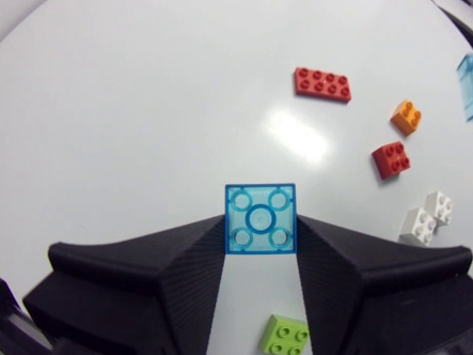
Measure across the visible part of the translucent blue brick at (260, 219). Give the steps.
Real size ≈ 2.9 cm
Endpoints: (259, 185), (261, 252)
Size in pixels = sqrt((261 - 259)^2 + (252 - 185)^2) = 67 px
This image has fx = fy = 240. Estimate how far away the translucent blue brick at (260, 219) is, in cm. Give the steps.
Distance from the camera = focal length * real size / size in pixels = 240 * 2.9 / 67 = 10.4 cm
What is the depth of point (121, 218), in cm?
17.6
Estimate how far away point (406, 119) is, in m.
0.246
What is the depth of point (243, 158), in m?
0.214
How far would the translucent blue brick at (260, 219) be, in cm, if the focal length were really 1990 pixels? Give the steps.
Distance from the camera = focal length * real size / size in pixels = 1990 * 2.9 / 67 = 86.1 cm
